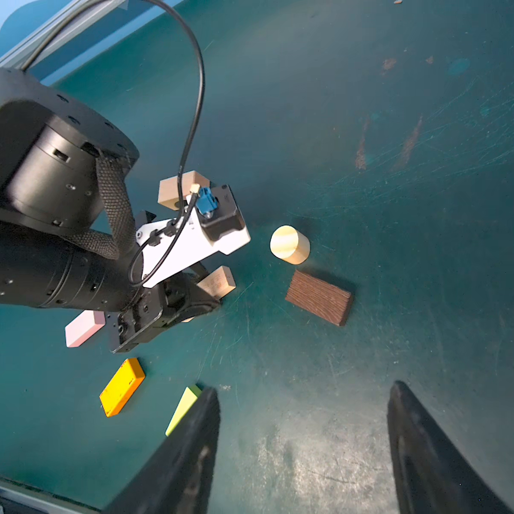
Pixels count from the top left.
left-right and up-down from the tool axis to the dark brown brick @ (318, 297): 2.4 cm right and 7.9 cm down
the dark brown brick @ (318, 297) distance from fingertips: 17.3 cm
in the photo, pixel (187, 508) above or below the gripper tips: below
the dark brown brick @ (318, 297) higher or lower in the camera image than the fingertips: higher
